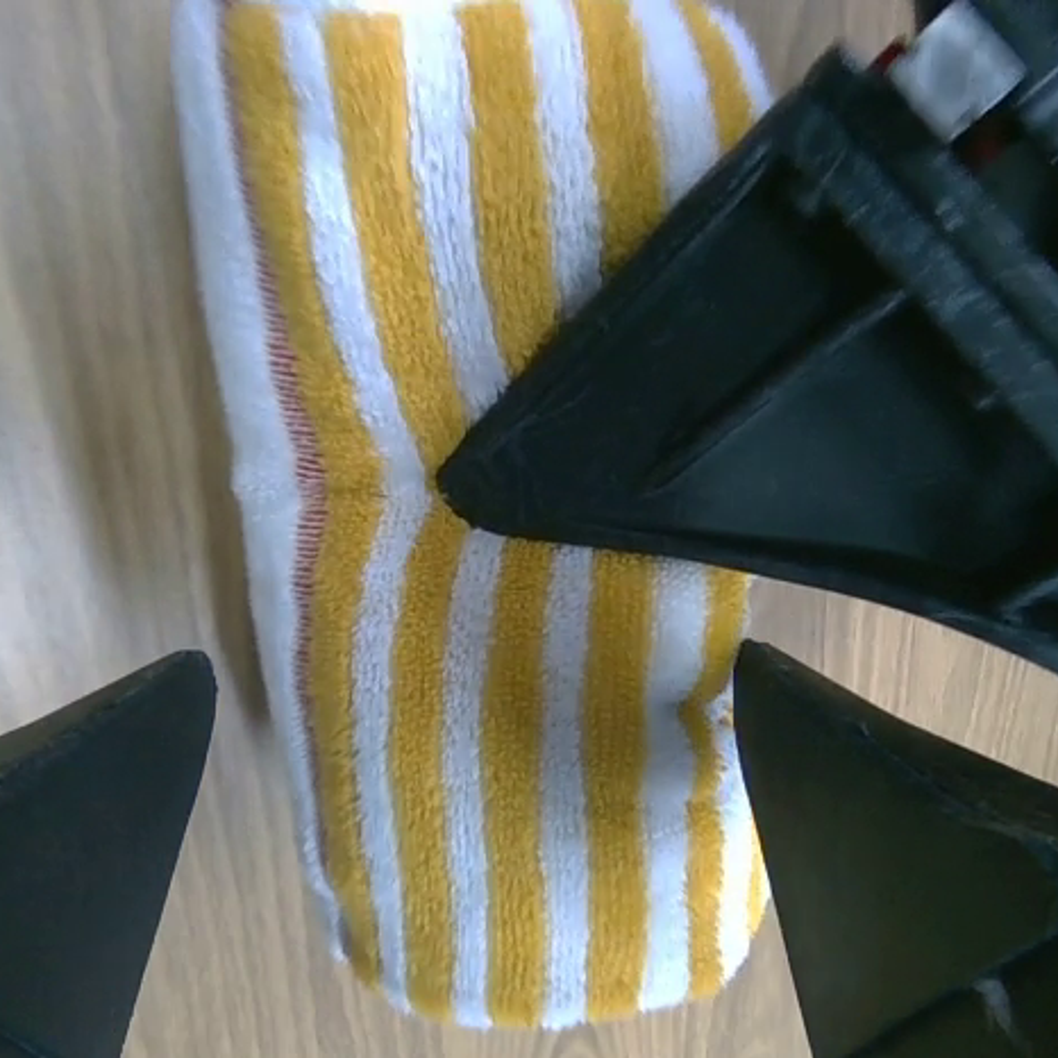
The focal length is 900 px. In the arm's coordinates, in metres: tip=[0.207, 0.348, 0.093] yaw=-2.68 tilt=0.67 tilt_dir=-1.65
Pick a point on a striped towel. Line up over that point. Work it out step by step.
Striped towel: pixel (423, 175)
Spot straight below the gripper: (470, 667)
Gap right in the image ≈ -0.003 m
Gap up in the image ≈ 0.076 m
Image right, in the arm's axes = (cos(yaw), sin(yaw)) = (cos(-2.68), sin(-2.68)) = (-0.895, -0.445)
Image up, in the arm's axes = (-sin(yaw), cos(yaw)) = (0.445, -0.895)
Move = gap right · image right + gap up · image up = -0.003 · (-0.895, -0.445) + 0.076 · (0.445, -0.895) = (0.037, -0.067) m
New position = tip + move = (0.207, 0.348) + (0.037, -0.067) = (0.244, 0.281) m
Length of the move = √(0.037² + (-0.067)²) = 0.077 m
Lined up to begin with (within 0.02 m)? 0.077 ≥ 0.02, so no
